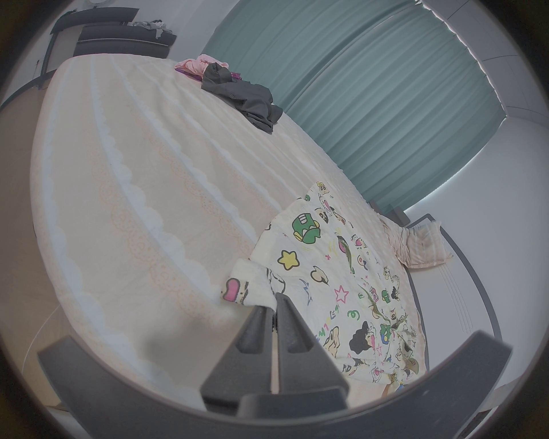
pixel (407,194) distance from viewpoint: 1.285 m
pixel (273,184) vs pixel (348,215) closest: pixel (273,184)
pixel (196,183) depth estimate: 0.151 m
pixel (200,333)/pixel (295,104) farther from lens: pixel (295,104)
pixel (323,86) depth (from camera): 1.084 m
